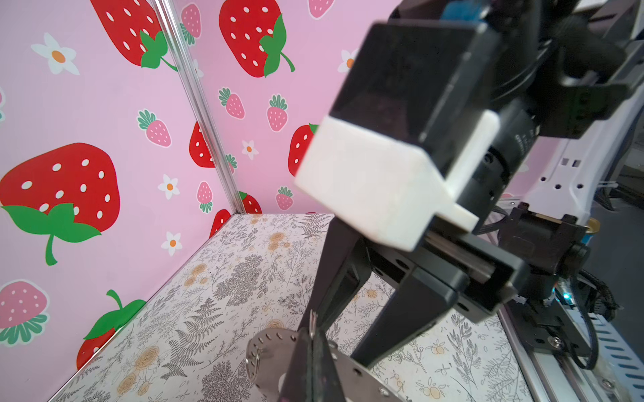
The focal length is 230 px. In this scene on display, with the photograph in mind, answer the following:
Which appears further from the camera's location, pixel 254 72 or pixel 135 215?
pixel 254 72

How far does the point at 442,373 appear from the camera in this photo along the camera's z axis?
12.33 inches

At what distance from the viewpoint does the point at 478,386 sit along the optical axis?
0.294 meters

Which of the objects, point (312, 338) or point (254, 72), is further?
point (254, 72)

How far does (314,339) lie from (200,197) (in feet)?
2.444

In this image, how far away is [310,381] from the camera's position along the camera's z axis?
6.7cm

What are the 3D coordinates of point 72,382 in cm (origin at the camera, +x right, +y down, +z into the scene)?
(-43.5, 29.0, 40.5)

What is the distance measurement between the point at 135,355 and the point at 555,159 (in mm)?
733

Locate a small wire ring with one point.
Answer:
[252, 362]

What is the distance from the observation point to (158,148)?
1.977ft

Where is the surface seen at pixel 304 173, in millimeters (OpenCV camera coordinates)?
(-2, -10, 64)

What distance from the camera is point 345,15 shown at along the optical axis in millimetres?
503

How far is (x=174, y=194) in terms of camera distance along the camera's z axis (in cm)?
64.2

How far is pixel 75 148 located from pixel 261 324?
49.1 cm

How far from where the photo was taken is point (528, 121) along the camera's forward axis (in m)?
0.136

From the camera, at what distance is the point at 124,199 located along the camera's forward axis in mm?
526

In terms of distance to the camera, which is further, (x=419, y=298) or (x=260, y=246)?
(x=260, y=246)

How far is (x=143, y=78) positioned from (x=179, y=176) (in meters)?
0.239
